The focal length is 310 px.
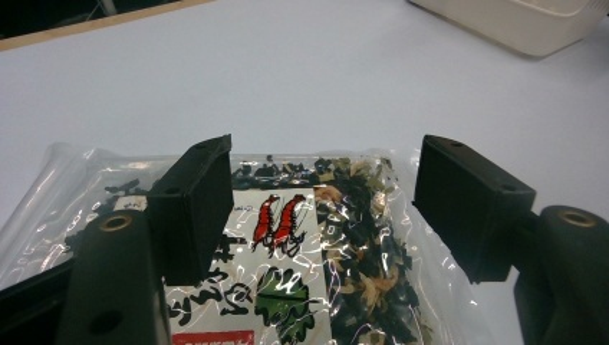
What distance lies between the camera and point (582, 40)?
1.293 ft

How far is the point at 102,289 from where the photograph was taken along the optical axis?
0.182ft

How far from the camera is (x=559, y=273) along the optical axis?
0.190ft

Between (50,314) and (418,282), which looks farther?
(418,282)

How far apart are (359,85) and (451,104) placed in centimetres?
8.9

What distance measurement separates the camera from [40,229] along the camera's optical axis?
0.596ft

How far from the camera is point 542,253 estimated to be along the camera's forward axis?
6.5 centimetres

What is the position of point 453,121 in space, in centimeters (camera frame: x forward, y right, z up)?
(28.0, 13.6, 4.5)

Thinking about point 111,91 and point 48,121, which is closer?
point 48,121

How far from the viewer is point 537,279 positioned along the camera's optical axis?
0.066 meters

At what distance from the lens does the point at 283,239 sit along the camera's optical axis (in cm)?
16.8

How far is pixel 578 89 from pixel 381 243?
1.025 feet

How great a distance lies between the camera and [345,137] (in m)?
0.259

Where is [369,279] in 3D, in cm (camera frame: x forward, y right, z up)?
(15.6, 3.4, -5.4)

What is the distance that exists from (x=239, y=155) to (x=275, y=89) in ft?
0.318

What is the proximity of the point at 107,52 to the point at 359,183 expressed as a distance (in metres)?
0.309

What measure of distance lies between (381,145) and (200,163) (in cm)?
19.0

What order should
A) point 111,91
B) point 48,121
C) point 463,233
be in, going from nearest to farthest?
point 463,233 → point 48,121 → point 111,91

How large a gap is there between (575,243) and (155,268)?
85 millimetres

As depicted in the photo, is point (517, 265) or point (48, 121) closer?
point (517, 265)

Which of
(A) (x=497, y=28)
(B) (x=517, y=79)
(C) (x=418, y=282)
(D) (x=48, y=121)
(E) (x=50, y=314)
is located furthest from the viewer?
(A) (x=497, y=28)

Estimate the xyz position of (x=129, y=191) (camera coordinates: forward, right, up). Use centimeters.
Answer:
(19.9, -11.1, -1.3)

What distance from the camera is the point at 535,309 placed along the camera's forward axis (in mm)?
65
